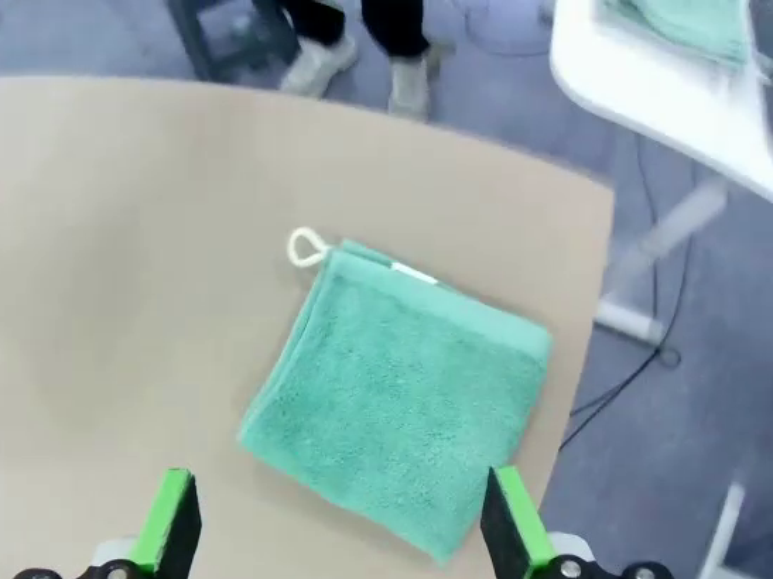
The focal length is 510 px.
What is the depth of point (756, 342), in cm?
111.4
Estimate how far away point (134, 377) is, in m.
0.400
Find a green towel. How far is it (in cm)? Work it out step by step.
Location: (400, 389)
Opposite edges: (287, 342), (510, 455)
Size in the image = √((510 − 287)² + (455 − 342)²) = 250 px
Physical size ≈ 17.5 cm
Depth = focal length × physical size / size in the image = 510 × 17.5 / 250 = 35.7 cm
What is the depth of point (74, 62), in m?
1.599
